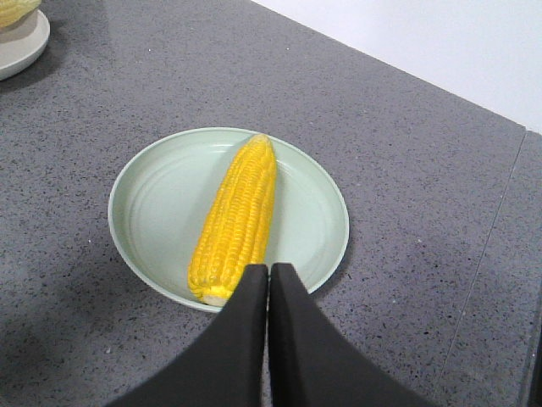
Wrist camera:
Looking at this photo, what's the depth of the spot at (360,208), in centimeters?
41.2 centimeters
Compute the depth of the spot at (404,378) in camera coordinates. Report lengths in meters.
0.304 meters
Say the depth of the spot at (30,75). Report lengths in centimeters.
46.2 centimeters
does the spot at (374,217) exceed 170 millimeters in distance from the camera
yes
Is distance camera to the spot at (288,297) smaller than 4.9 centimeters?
no
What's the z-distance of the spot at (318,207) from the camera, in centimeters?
38.8 centimeters
